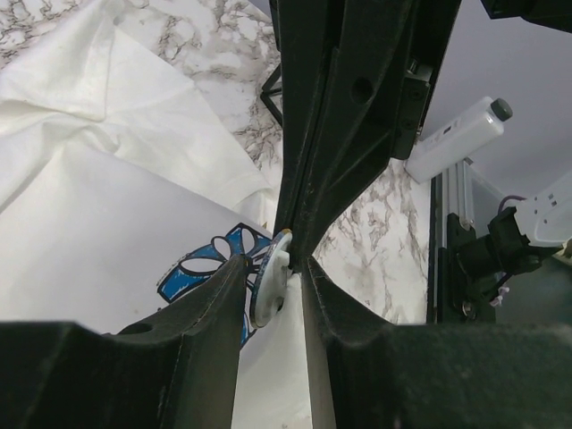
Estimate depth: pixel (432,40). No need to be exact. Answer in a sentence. The distance from the camera to pixel (432,40) comes out to 14 cm.
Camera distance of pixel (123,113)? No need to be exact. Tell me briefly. Pixel (123,113) sits 38 cm from the camera.
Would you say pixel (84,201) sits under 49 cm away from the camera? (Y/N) Y.
